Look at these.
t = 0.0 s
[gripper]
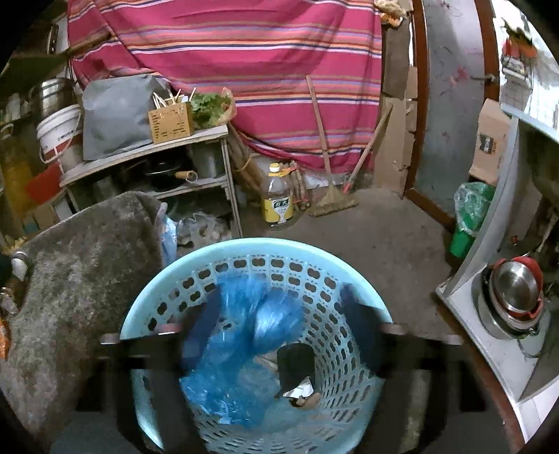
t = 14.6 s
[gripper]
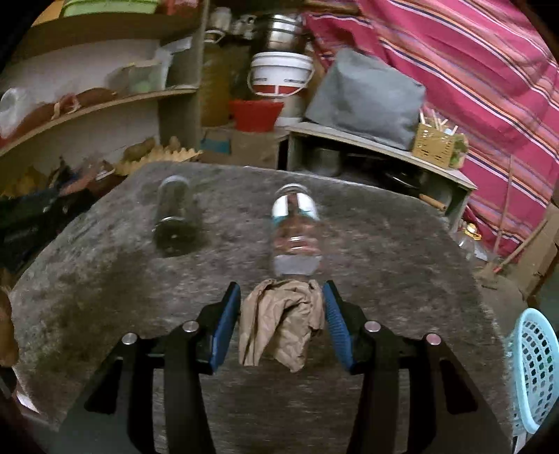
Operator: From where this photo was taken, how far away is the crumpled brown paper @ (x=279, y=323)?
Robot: Its depth is about 9.9 cm.
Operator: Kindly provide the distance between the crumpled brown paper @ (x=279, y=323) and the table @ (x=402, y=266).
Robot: Roughly 22.4 cm in a straight line.
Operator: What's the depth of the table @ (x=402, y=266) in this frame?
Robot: The camera is 25.3 cm from the table @ (x=402, y=266).
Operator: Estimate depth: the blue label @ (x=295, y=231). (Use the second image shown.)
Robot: 22.6 cm.
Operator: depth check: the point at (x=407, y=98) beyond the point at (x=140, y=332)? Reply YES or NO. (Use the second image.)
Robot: YES
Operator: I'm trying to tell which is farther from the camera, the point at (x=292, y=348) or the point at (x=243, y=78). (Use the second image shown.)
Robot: It would be the point at (x=243, y=78).
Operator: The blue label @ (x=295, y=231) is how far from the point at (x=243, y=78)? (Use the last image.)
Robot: It's about 103.2 cm.
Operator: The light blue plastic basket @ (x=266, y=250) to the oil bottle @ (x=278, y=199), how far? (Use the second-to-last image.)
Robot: About 79.2 cm.
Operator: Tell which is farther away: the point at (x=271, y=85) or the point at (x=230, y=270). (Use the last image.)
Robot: I think the point at (x=271, y=85).
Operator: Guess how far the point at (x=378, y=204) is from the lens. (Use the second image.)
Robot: About 38.6 cm.
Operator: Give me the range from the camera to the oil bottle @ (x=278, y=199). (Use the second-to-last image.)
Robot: 103.1 cm from the camera.
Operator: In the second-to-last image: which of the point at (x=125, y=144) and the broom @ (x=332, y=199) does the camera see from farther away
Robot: That would be the broom @ (x=332, y=199).
